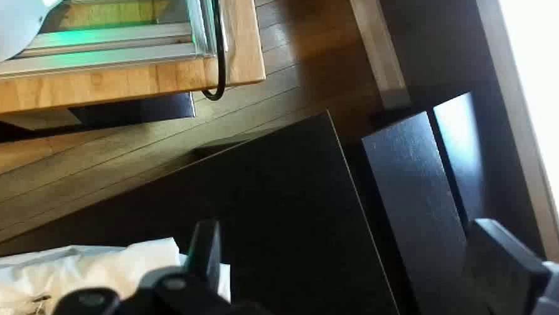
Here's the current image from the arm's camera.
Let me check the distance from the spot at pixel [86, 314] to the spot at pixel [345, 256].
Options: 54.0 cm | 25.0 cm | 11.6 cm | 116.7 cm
54.0 cm
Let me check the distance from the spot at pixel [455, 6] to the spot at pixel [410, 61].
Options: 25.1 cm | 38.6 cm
25.1 cm
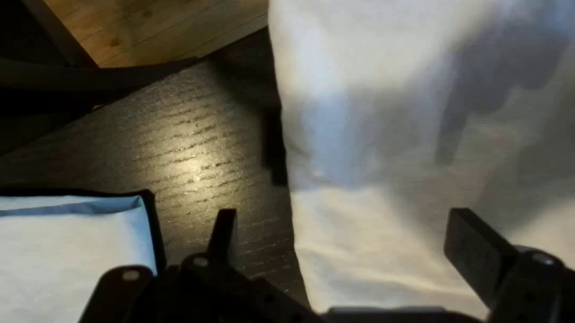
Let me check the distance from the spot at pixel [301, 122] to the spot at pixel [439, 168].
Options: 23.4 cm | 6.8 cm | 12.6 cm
6.8 cm
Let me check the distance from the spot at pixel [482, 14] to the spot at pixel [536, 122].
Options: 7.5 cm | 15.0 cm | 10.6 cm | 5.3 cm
5.3 cm
